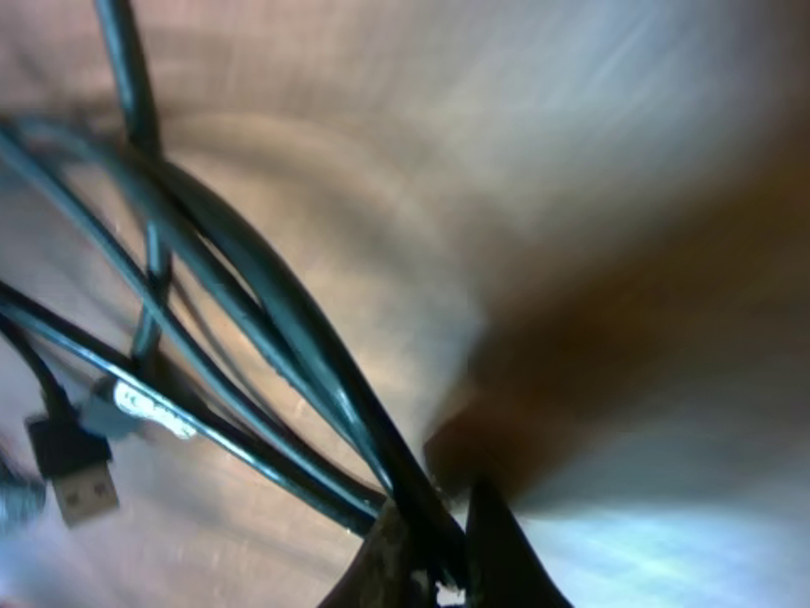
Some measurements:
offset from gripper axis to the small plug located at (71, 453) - Left: 10 cm; down: 2 cm
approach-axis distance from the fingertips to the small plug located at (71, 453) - 4 cm
